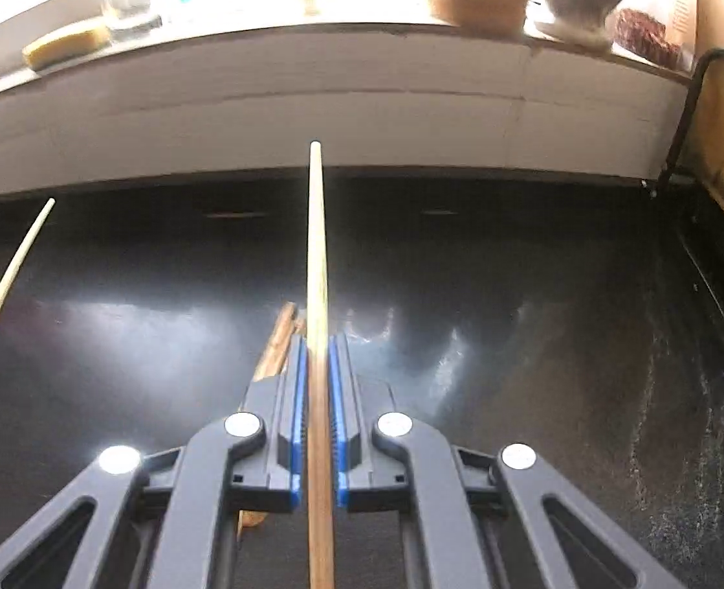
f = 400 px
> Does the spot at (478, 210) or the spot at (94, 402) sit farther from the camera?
spot at (478, 210)
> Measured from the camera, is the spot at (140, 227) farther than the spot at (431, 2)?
yes
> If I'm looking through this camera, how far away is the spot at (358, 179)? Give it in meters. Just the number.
0.349
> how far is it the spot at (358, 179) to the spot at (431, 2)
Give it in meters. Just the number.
0.173
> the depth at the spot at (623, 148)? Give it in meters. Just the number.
0.336
